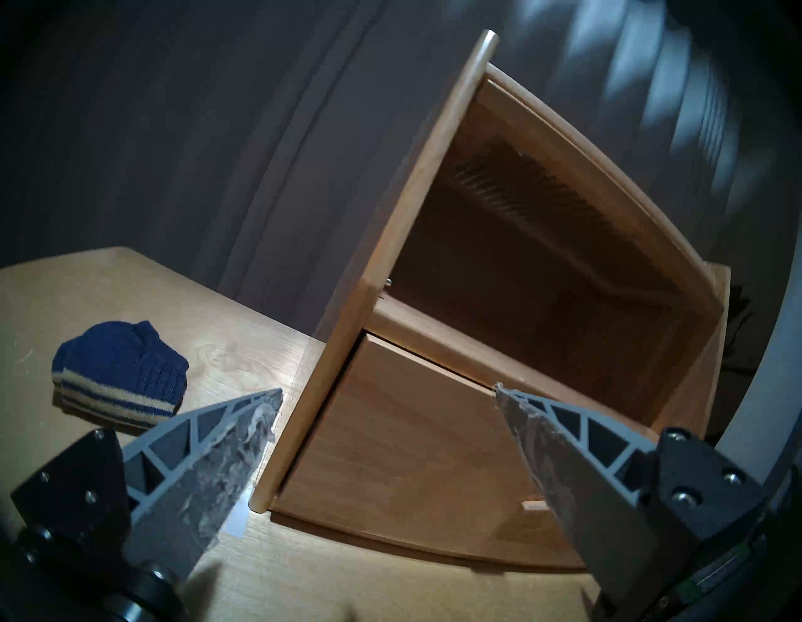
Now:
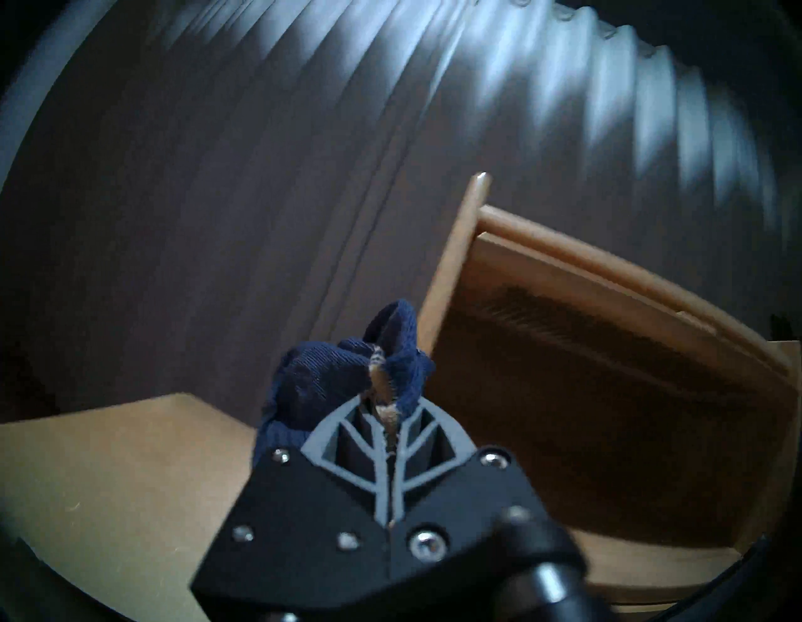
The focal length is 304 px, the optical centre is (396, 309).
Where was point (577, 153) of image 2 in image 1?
[554, 60]
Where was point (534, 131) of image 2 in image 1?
[517, 27]
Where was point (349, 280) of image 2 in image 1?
[298, 143]
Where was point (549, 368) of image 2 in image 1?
[494, 250]
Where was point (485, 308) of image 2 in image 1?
[459, 172]
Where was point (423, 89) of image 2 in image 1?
out of view
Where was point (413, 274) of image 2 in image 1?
[368, 147]
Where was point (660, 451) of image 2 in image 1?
[577, 334]
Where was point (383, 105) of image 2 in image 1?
out of view
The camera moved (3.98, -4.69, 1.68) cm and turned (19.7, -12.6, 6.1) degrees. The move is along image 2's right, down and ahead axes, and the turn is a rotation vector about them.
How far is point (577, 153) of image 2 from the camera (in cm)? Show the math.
Match in image 1: (554, 60)
Lens distortion: too large to triangulate
Depth ≈ 114.2 cm
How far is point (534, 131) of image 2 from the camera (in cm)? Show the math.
Match in image 1: (517, 27)
Lens distortion: too large to triangulate
Depth ≈ 115.6 cm
